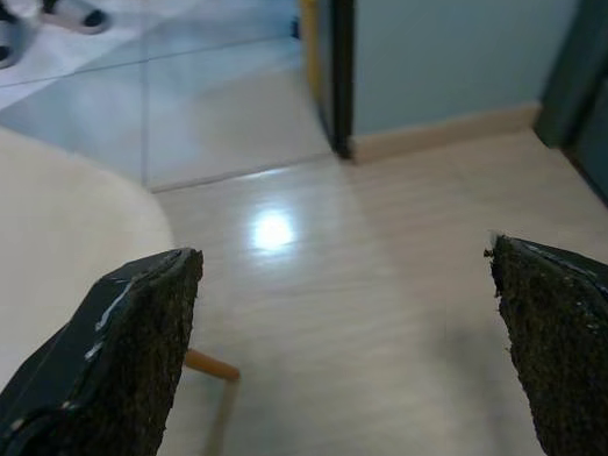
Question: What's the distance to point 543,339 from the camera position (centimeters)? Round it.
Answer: Along the camera's viewing axis, point 543,339 is 8 centimetres out.

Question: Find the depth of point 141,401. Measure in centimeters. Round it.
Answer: The camera is separated from point 141,401 by 7 centimetres.

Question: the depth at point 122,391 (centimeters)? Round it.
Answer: The range from the camera to point 122,391 is 7 centimetres.

